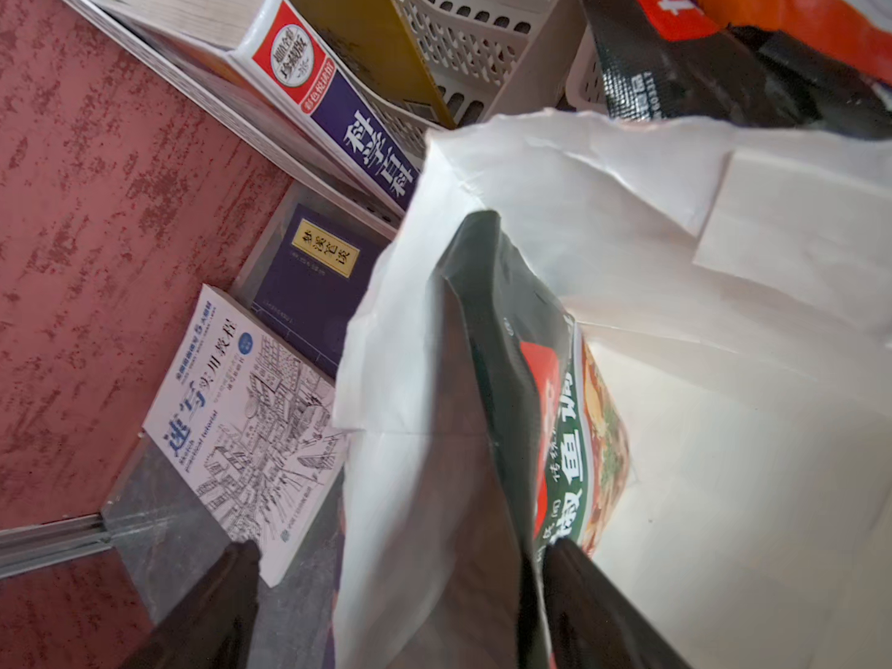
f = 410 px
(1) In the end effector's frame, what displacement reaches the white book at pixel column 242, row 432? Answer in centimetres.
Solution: 17.0 left; 20.9 down; 28.8 forward
